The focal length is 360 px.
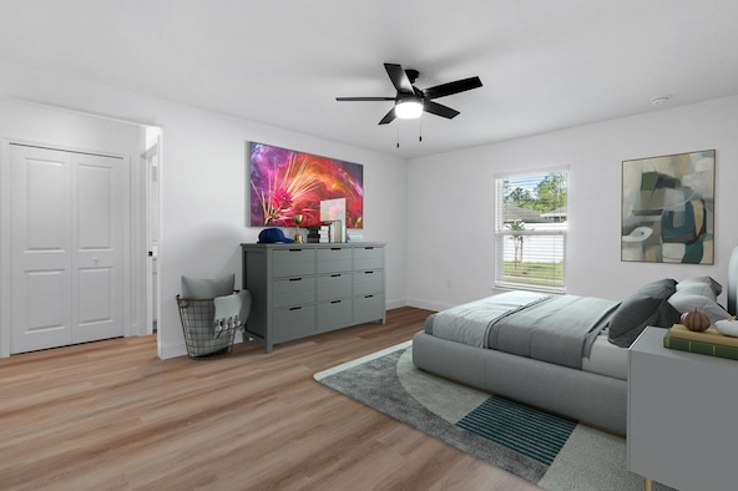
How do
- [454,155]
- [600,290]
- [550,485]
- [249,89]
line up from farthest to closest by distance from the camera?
[454,155] → [600,290] → [249,89] → [550,485]

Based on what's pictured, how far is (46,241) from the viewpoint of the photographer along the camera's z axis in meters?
3.87

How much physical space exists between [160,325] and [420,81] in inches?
131

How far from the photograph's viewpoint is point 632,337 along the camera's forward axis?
211 centimetres

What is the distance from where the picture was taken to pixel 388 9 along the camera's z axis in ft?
6.96

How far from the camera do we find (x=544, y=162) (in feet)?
14.9

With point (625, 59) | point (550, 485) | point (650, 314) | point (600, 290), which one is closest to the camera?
point (550, 485)

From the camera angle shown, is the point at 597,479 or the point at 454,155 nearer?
the point at 597,479

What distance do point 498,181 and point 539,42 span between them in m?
2.73

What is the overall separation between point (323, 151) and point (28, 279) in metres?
3.47

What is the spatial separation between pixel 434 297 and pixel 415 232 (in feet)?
3.70

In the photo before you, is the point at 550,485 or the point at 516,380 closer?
the point at 550,485

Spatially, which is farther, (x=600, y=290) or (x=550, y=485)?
(x=600, y=290)

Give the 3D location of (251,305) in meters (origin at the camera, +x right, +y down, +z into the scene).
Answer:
(-1.26, 0.65, 3.91)

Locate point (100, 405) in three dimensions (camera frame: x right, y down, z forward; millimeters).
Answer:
(-1871, 1119, 2575)

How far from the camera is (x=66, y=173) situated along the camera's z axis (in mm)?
3981

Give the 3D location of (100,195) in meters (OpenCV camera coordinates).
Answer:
(-3.06, -0.58, 4.21)

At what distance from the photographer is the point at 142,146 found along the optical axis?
4432mm

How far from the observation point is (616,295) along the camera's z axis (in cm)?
400

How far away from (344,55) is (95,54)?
1.84m

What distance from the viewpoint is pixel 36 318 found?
12.4 feet

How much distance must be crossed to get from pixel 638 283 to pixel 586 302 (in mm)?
1189

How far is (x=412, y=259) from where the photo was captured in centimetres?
614
